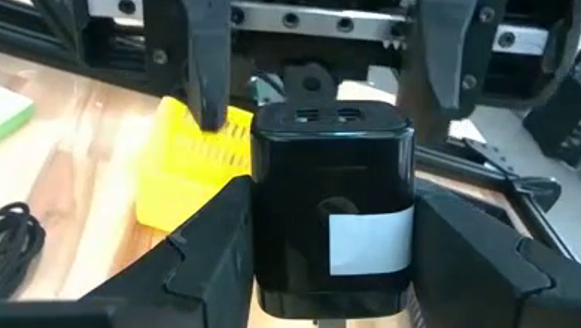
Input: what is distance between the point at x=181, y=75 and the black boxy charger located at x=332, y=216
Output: My estimate is 101mm.
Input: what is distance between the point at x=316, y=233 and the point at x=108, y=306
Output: My estimate is 60mm.
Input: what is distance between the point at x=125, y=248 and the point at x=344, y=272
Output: My estimate is 256mm.
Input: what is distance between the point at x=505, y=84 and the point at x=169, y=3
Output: My estimate is 131mm.
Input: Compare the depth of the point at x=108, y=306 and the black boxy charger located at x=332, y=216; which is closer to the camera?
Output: The point at x=108, y=306, it seems.
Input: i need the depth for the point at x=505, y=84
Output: I'd estimate 188mm.
